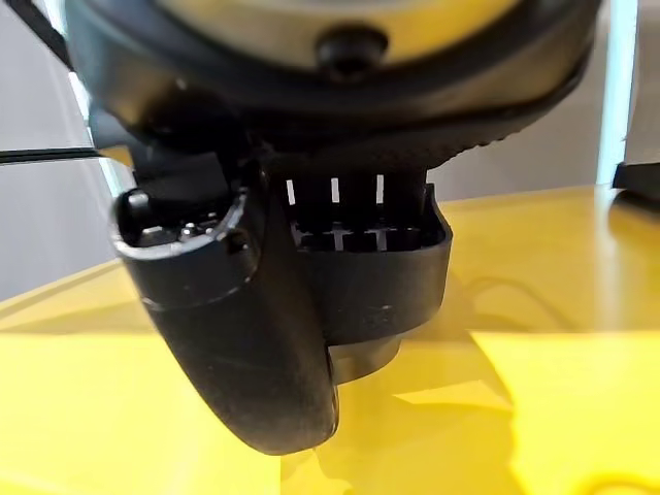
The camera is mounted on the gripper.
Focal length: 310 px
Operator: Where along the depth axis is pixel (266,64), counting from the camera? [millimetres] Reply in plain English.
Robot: Maybe 46 millimetres.
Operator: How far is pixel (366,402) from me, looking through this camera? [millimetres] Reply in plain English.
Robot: About 129 millimetres.
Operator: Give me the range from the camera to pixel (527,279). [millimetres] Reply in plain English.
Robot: 185 millimetres, roughly.
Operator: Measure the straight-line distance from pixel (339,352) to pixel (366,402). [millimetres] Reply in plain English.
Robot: Looks like 54 millimetres.
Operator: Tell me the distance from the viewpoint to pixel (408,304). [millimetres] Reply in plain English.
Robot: Approximately 87 millimetres.
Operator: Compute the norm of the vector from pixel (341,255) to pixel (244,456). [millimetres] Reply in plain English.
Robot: 91 millimetres
